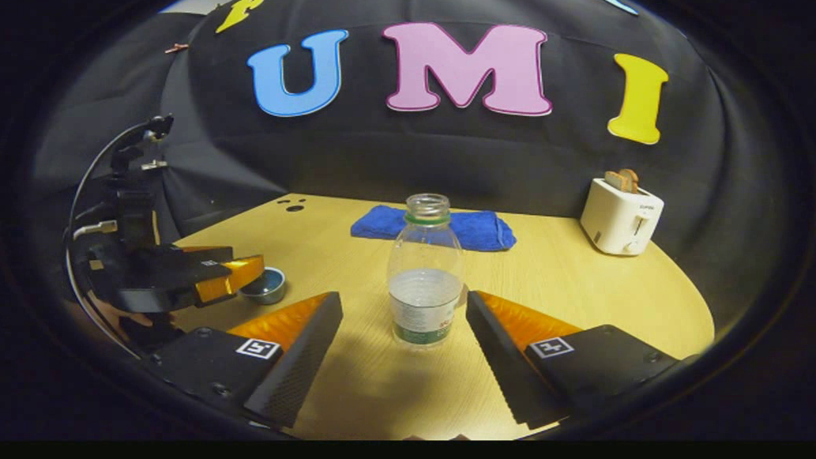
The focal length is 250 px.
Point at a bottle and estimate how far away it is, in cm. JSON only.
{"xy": [425, 259], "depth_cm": 18.8}
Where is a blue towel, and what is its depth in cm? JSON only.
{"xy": [482, 231], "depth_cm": 54.0}
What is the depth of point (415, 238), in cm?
18.7
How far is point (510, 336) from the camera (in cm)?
9.3
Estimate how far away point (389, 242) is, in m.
0.529
